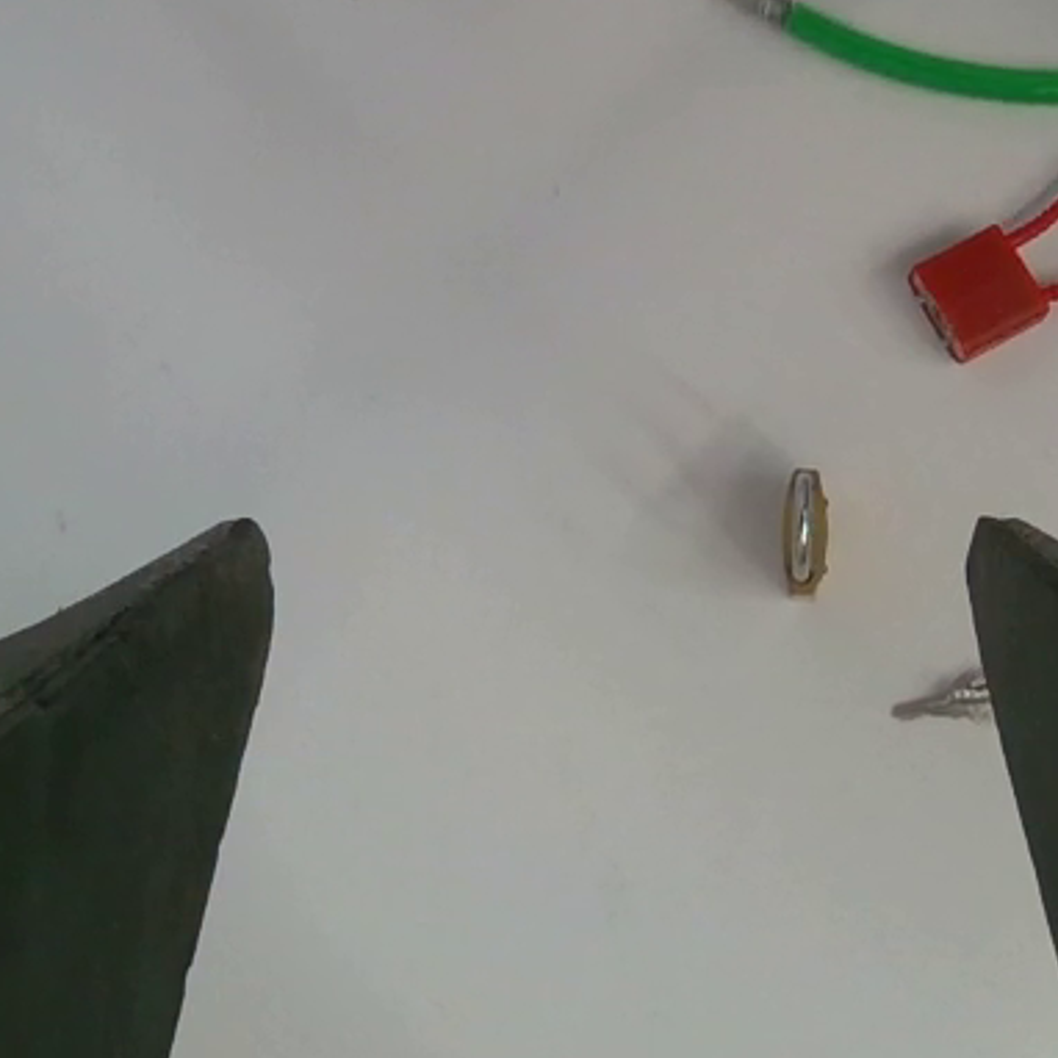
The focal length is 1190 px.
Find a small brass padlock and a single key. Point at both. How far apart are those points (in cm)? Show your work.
Small brass padlock: at (804, 530), depth ≈ 33.9 cm
Single key: at (948, 702), depth ≈ 35.9 cm
Difference in the image plane ≈ 7.1 cm
Depth difference = 35.9 − 33.9 = 2.0 cm
Straight-line distance = √(difference in the image plane² + depth difference²) = √(7.1² + 2.0²) = 7.4 cm
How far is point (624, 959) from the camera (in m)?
0.356
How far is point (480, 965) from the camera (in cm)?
36.2
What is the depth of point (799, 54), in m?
0.413
